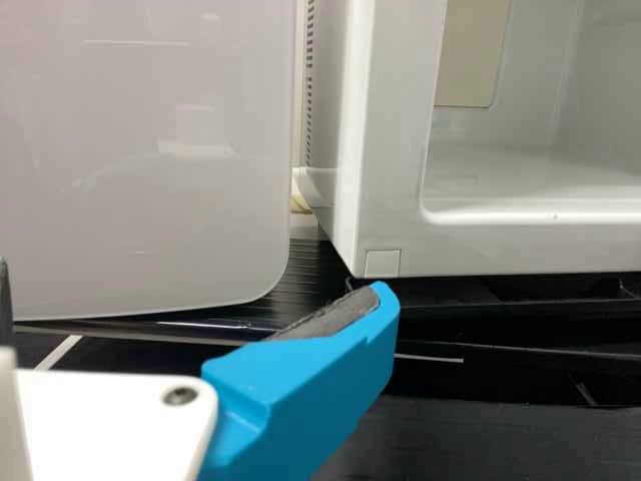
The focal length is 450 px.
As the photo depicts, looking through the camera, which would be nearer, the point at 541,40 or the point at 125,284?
the point at 125,284

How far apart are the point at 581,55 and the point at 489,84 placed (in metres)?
0.090

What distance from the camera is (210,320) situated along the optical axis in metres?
0.291

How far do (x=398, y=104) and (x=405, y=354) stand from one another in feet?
0.500

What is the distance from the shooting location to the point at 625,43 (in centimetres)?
40.1

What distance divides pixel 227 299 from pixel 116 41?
154 millimetres

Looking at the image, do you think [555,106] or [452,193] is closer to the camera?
[452,193]

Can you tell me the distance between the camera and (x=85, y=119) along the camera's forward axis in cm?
23.9

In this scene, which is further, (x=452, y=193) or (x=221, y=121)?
(x=452, y=193)

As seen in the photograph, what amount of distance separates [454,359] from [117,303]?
0.212 m

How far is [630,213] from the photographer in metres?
0.275

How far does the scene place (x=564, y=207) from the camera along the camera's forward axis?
28.5cm

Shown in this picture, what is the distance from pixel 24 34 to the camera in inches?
8.73

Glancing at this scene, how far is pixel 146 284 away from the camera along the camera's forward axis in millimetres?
275

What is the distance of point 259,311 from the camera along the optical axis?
0.980ft

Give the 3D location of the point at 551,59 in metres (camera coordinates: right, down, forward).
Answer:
(0.238, -0.186, 0.468)

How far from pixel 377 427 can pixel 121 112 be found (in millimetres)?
204

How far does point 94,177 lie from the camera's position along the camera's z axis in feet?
0.821

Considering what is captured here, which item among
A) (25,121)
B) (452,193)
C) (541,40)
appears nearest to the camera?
(25,121)

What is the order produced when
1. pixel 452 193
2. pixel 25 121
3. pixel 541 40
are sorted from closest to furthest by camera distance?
pixel 25 121, pixel 452 193, pixel 541 40

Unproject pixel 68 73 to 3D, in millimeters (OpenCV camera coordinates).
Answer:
(-127, -84, 230)

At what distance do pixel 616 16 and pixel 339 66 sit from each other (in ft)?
1.054

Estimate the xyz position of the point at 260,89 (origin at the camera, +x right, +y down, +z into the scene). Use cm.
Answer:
(-3.1, -7.8, 23.6)
